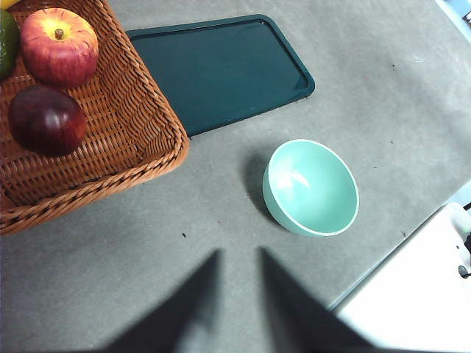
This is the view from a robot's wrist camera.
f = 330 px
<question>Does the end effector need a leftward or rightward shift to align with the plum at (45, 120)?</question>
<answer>left</answer>
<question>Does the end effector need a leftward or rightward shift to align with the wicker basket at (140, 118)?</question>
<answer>left</answer>
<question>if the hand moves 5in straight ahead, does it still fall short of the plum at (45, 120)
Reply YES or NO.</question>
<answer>YES</answer>
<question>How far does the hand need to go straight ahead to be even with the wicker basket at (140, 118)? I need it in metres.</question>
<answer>0.250m</answer>
